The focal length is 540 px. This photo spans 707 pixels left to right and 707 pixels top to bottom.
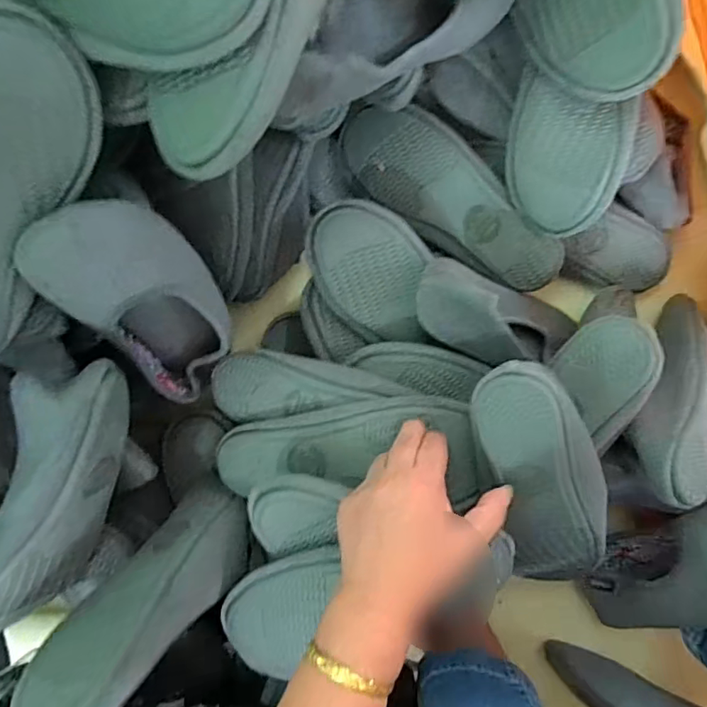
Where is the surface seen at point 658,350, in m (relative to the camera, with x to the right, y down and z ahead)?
(0.226, -0.002, 0.376)

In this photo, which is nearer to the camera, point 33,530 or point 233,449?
point 33,530

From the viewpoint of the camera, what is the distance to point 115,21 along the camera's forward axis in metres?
0.32

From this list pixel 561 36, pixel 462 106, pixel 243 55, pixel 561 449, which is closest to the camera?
pixel 243 55

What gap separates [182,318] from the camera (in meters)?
0.47

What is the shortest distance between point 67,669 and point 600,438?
0.43 m

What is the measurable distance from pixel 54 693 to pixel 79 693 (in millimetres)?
32

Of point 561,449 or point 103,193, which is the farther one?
point 103,193

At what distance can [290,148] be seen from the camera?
0.50 m

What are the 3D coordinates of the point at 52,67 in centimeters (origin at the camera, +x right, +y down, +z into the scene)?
(-16.7, -16.1, 33.3)

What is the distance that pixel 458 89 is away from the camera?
0.50m

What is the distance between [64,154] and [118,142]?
9.0 cm

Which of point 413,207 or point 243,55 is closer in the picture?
point 243,55

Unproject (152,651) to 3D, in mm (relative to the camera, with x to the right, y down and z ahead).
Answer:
(-143, 217, 398)

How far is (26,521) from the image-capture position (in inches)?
15.43

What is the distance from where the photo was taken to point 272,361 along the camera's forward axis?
18.51 inches

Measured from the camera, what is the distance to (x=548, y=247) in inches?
19.11

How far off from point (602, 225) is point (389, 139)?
0.22m

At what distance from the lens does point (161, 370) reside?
0.53 m

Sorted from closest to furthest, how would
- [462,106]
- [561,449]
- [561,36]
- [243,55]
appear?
[243,55] → [561,449] → [561,36] → [462,106]

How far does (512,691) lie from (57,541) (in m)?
0.40

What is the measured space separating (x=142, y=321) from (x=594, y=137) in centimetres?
40.2

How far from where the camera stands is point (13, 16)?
0.32 m
